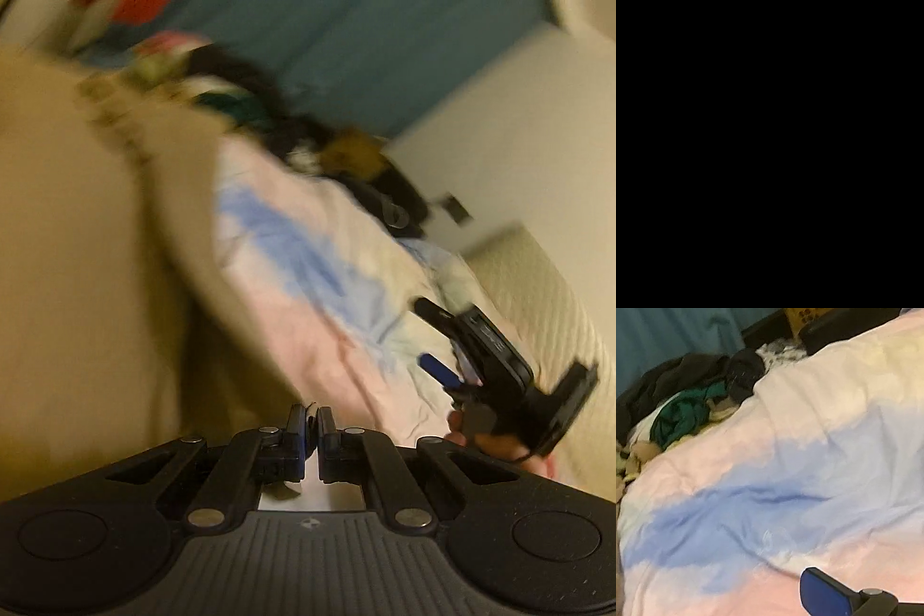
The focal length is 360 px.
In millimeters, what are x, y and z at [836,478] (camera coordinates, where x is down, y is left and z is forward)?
(17, -72, 389)

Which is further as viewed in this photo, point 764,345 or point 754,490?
point 764,345

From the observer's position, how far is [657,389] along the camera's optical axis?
112.1 cm

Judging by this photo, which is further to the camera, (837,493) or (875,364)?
(875,364)

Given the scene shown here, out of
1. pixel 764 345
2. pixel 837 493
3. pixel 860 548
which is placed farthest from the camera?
pixel 764 345

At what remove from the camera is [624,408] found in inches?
43.83

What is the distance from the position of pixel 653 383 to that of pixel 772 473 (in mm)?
836

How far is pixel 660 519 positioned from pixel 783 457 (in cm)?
18.2

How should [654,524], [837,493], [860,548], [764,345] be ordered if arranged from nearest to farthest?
[860,548]
[837,493]
[654,524]
[764,345]

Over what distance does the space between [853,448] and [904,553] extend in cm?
17.1

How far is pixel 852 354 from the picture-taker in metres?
0.601

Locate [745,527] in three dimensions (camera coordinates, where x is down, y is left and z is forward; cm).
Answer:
(7.1, 2.6, 38.6)

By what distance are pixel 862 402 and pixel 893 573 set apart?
11.04 inches

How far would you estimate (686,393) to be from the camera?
44.40 inches

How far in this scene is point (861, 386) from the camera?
515 millimetres

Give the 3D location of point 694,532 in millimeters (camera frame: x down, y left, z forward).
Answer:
(83, 88, 418)

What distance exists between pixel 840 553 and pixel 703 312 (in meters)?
1.408

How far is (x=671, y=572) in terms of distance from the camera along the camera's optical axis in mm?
369

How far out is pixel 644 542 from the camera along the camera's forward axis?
0.431 metres

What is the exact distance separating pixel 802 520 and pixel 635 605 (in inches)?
7.60

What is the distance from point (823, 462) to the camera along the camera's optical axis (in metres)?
0.424

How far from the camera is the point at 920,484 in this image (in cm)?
33.0
